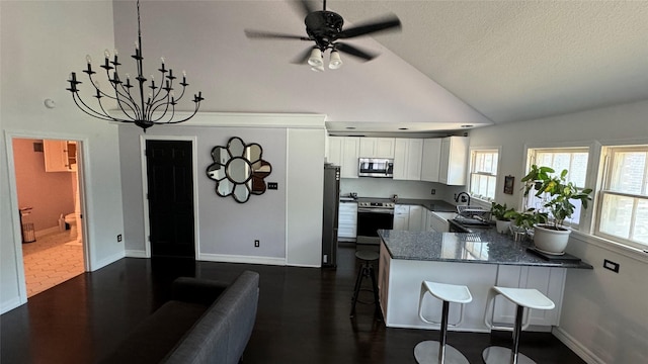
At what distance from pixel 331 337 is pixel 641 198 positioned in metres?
2.89

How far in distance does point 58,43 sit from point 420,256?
4.88 m

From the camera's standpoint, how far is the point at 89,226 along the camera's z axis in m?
4.00

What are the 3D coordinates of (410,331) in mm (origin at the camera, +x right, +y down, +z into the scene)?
(904, 1559, 2848)

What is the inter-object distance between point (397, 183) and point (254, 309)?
14.7ft

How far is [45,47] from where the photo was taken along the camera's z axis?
3211 millimetres

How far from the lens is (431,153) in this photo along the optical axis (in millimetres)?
5473

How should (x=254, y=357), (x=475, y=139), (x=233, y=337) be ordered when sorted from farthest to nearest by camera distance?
(x=475, y=139) → (x=254, y=357) → (x=233, y=337)

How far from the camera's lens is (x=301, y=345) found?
2.61 metres

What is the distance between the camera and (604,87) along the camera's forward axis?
2.16 m

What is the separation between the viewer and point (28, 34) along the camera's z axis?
3.04m

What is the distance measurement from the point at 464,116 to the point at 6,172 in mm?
5697

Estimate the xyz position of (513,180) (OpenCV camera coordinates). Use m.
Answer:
(2.54, -0.02, 3.65)

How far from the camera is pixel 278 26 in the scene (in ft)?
11.9

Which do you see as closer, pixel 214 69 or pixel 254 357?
pixel 254 357

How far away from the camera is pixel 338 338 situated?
273 centimetres

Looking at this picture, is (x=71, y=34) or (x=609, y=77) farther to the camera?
(x=71, y=34)

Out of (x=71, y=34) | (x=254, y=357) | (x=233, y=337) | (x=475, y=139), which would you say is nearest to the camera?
(x=233, y=337)

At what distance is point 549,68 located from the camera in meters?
2.27

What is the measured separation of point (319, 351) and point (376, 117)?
3.15 metres

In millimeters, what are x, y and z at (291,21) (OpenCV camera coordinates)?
(-430, -2099, 3568)

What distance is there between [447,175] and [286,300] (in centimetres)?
359

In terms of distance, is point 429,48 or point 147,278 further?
point 147,278
